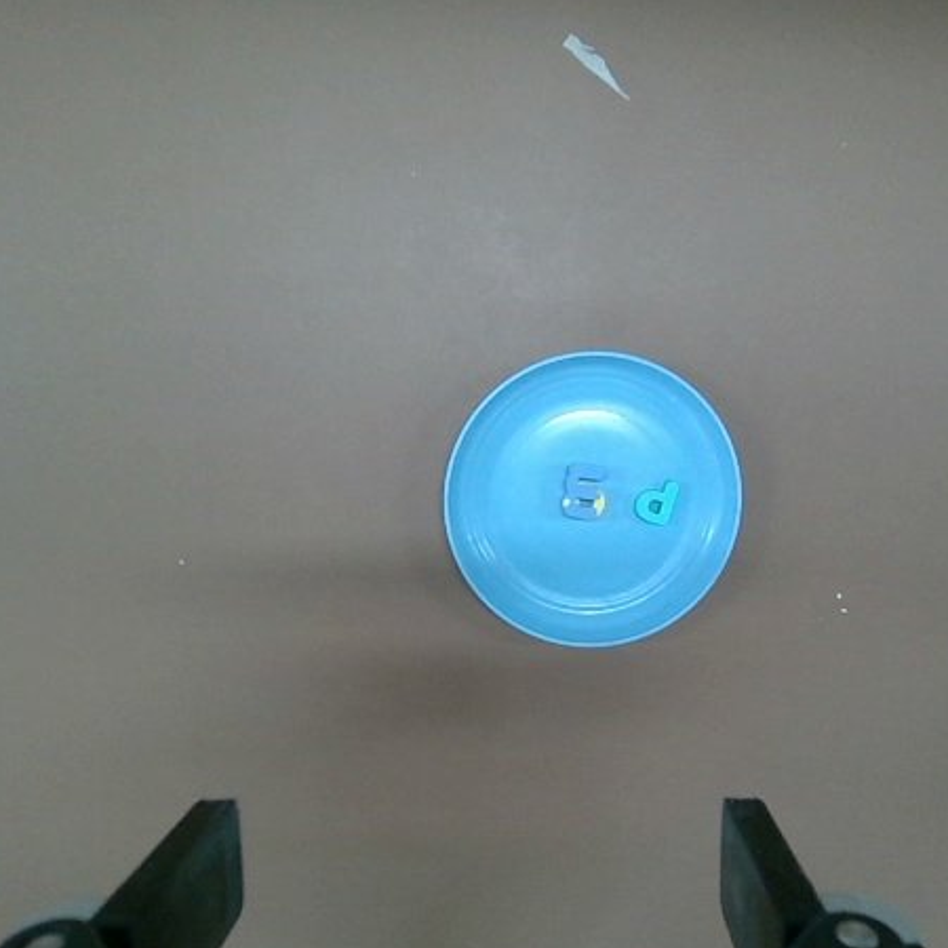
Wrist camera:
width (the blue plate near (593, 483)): 0.196m
